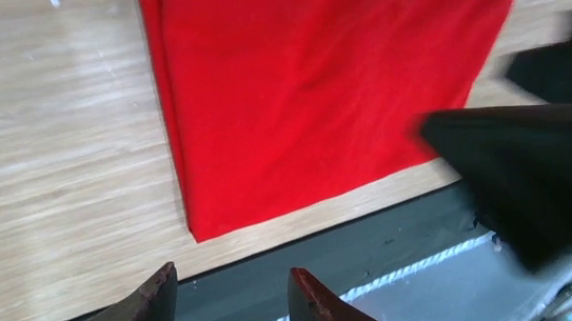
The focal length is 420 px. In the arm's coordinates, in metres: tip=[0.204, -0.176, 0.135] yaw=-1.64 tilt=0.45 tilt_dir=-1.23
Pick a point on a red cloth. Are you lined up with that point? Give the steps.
Red cloth: at (298, 71)
Where the gripper would land: (149, 123)
Offset right in the picture ≈ 0.092 m
Offset up in the picture ≈ 0.017 m
Picture right, in the arm's axes = (cos(yaw), sin(yaw)) = (cos(-1.64), sin(-1.64)) = (-0.069, -0.998)
Picture up, in the arm's axes = (-sin(yaw), cos(yaw)) = (0.998, -0.069)
Move = offset right × picture right + offset up × picture up = 0.092 × (-0.069, -0.998) + 0.017 × (0.998, -0.069) = (0.011, -0.093) m
Target = tip + move = (0.204, -0.176) + (0.011, -0.093) = (0.215, -0.269) m
Distance to move = √(0.011² + (-0.093)²) = 0.094 m
Lined up (within 0.02 m)? 0.094 ≥ 0.02, so no
